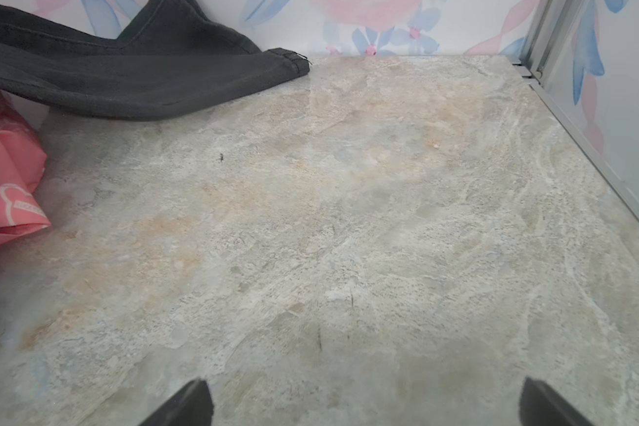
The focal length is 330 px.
<question>How deep is the cloth at pixel (x=180, y=64) relative to the fingertips, in the gripper's pointing direction?
a: 30.5cm
b: 7.6cm
c: 19.2cm
d: 12.1cm</question>
<answer>a</answer>
<question>How far must I translate sideways so my jaws align with the cloth at pixel (x=180, y=64)?
a: left 18.7cm
b: right 18.7cm</question>
<answer>a</answer>
<question>In the wrist cam view, is the cloth at pixel (x=180, y=64) up or down from where the gripper points, and by how much?
a: up 6.0cm
b: down 6.0cm</question>
<answer>a</answer>
